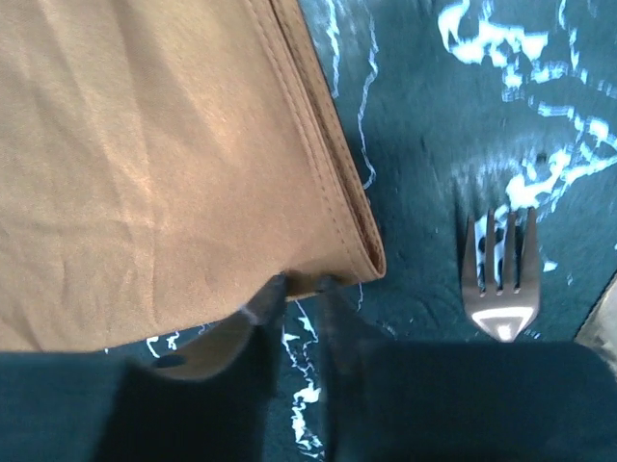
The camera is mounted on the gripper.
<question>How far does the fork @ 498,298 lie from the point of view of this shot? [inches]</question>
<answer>The fork @ 498,298 sits about 6.0 inches away.</answer>
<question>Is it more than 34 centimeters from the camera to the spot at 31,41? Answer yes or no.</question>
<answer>No.</answer>
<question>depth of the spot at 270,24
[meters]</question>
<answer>It's 0.128 meters away.</answer>
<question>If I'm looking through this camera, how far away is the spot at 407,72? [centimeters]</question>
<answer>I'd say 13.0 centimeters.</answer>
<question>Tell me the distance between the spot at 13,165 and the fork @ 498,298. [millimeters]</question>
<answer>About 200 millimeters, straight-line.</answer>
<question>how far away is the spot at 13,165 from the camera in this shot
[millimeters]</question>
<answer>The spot at 13,165 sits about 173 millimeters away.</answer>
